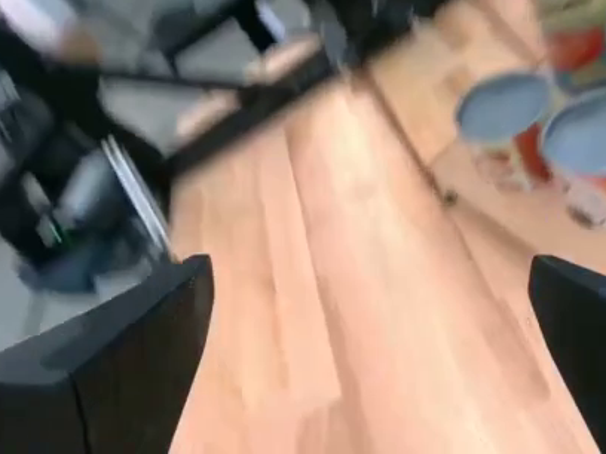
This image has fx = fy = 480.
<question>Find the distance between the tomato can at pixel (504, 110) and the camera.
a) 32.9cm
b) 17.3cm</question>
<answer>a</answer>
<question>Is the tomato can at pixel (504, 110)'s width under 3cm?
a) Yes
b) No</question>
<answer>b</answer>
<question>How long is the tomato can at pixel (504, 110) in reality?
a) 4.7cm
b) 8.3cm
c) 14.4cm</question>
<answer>b</answer>
